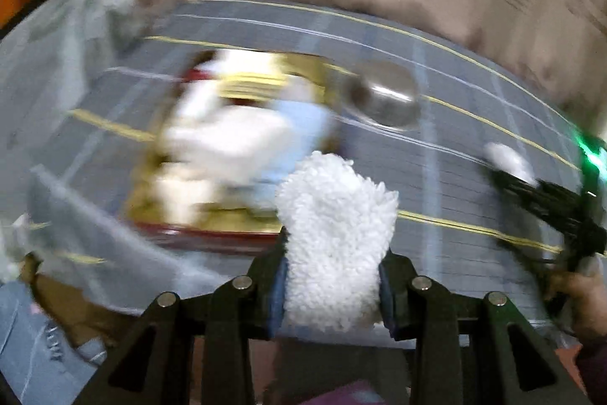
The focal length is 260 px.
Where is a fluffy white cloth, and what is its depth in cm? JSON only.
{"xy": [338, 216], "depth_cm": 10.5}
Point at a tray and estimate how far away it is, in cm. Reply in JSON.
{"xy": [226, 231], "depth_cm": 16.2}
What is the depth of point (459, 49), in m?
0.52
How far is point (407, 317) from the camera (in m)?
0.07
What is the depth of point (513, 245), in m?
0.24
